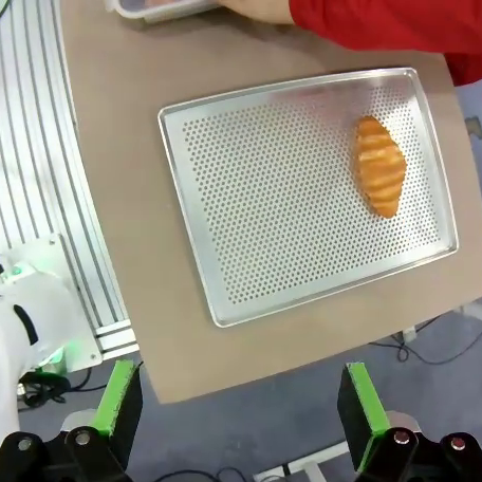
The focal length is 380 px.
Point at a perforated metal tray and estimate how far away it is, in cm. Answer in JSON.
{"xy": [285, 235], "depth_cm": 52.5}
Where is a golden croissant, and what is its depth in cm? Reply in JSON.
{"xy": [379, 164], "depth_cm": 48.7}
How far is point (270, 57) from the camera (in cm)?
49.4
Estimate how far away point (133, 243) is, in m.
0.499
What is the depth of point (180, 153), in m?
0.492
